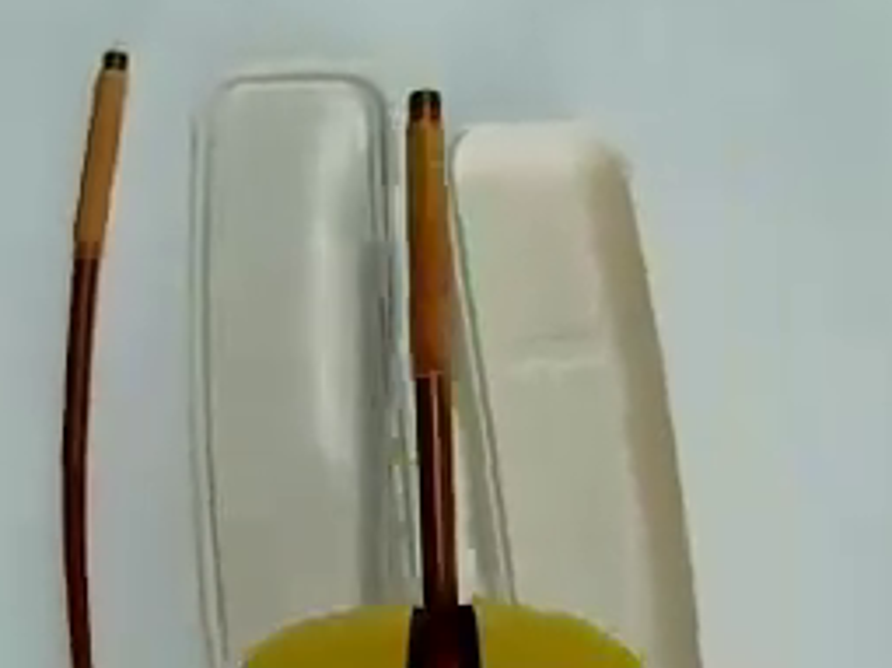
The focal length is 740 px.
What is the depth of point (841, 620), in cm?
20.4
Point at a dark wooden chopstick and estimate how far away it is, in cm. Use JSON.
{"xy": [425, 334], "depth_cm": 13.2}
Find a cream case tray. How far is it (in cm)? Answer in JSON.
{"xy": [589, 386], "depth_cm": 20.1}
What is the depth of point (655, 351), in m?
0.191
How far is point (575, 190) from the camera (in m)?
0.212
